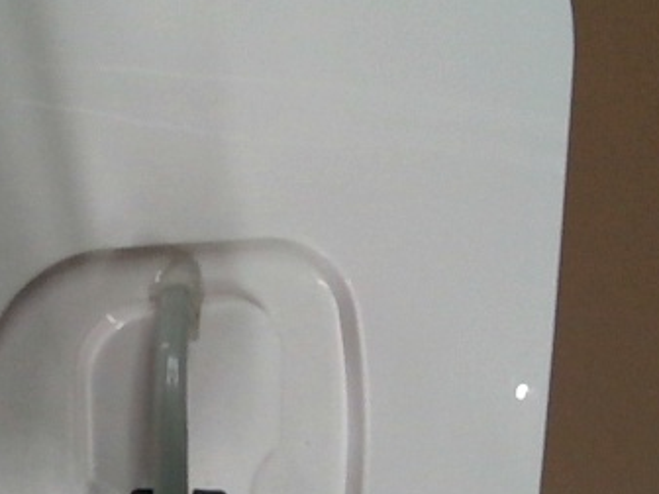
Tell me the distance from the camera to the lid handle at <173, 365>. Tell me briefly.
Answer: 6.6 inches.
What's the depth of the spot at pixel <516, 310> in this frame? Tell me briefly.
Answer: It's about 9.8 inches away.
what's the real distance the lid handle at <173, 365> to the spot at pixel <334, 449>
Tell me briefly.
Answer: Roughly 3.1 inches in a straight line.
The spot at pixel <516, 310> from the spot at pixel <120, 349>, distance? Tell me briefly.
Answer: That's roughly 5.0 inches.
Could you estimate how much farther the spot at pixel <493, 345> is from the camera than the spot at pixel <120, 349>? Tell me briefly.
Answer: By about 2.2 inches.
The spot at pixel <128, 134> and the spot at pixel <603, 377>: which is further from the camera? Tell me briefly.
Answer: It's the spot at pixel <603, 377>.
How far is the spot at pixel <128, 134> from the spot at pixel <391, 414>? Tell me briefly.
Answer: Straight line: 4.5 inches.
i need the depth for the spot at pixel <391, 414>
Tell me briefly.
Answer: Approximately 9.2 inches.
